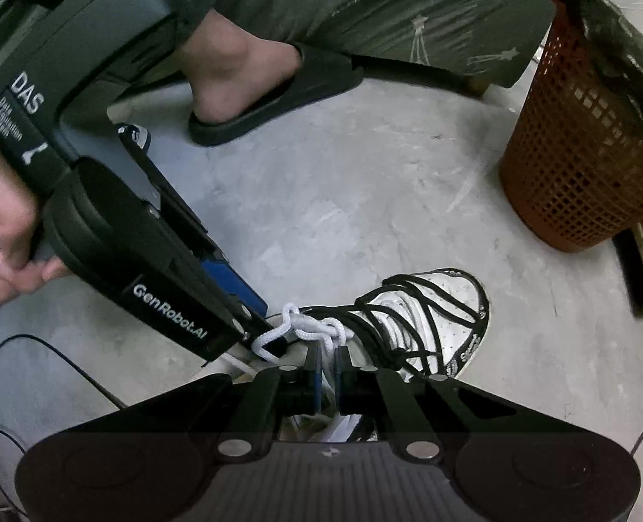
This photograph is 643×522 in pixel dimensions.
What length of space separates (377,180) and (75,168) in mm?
322

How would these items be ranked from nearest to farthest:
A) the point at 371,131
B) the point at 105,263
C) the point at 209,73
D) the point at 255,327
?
the point at 105,263
the point at 255,327
the point at 209,73
the point at 371,131

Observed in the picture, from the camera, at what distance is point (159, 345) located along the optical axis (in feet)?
0.88

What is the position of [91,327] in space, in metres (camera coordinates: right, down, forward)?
(-0.249, 0.067, 0.270)

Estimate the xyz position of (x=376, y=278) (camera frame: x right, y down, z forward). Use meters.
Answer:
(0.054, 0.016, 0.306)

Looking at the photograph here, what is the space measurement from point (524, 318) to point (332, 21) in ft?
1.42

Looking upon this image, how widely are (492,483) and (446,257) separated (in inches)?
11.85

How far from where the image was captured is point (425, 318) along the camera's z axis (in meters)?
0.22

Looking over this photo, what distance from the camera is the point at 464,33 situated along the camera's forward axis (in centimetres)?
32.7

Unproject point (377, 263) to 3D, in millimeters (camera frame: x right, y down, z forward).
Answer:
(56, 2, 312)

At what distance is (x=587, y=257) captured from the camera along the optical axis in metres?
0.33

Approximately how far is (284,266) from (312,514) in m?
0.28

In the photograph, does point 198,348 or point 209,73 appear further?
point 209,73

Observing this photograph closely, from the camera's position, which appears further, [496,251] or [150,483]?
[496,251]

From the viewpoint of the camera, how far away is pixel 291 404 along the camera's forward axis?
93mm

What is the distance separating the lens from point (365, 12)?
1.044 ft

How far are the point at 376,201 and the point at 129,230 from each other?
0.951ft

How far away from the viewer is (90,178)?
7.8cm

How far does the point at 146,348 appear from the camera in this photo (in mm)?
266

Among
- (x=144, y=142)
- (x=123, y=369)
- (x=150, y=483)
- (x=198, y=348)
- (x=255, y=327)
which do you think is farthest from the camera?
(x=144, y=142)

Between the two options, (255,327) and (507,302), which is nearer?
(255,327)

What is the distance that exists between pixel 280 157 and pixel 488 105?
1.238 ft

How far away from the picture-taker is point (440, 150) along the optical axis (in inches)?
15.24
